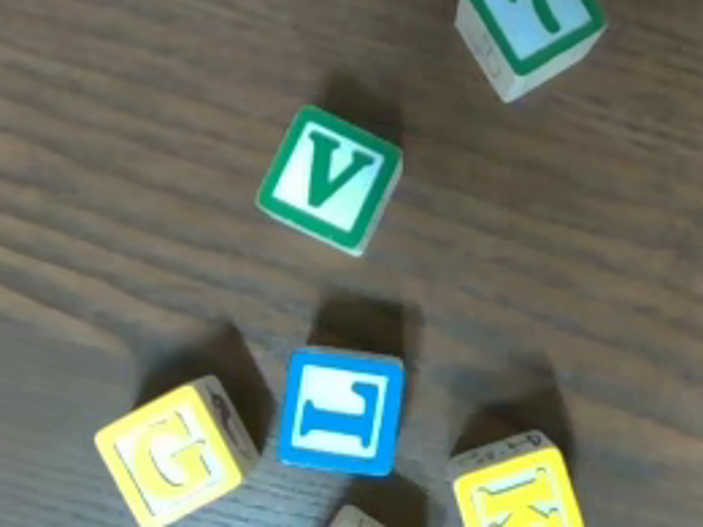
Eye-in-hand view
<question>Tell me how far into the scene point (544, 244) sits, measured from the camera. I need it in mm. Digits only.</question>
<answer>261</answer>
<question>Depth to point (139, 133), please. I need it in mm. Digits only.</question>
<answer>270</answer>
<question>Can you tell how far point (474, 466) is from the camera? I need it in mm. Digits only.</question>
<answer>236</answer>
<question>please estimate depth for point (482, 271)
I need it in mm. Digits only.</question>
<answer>262</answer>
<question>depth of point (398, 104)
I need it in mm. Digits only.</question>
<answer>266</answer>
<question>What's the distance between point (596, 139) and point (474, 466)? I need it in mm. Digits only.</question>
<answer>105</answer>
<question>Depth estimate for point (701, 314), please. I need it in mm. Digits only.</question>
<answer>258</answer>
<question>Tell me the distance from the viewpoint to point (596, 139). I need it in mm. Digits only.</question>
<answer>262</answer>
